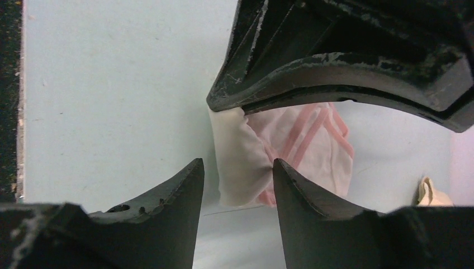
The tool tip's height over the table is 2.7 cm.
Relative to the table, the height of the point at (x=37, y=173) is 0.0 cm.
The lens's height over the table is 14.8 cm.
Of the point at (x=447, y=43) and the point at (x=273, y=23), the point at (x=447, y=43) is higher.
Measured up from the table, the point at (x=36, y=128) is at 0.0 cm.
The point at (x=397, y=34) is 12.4 cm above the table.
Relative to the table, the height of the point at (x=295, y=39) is 7.9 cm.
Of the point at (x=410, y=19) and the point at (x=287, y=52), the point at (x=410, y=19) is higher.
